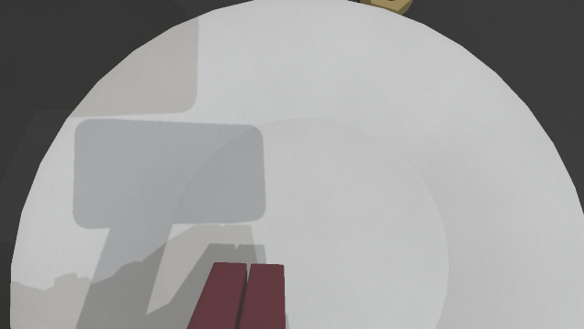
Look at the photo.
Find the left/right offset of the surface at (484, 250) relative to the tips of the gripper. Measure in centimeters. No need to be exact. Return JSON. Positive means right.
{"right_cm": 7}
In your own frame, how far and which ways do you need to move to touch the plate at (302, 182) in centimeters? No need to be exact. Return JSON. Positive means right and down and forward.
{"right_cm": 1, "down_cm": -1, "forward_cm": 4}
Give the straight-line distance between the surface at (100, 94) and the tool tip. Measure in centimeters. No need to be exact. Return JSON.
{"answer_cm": 7}
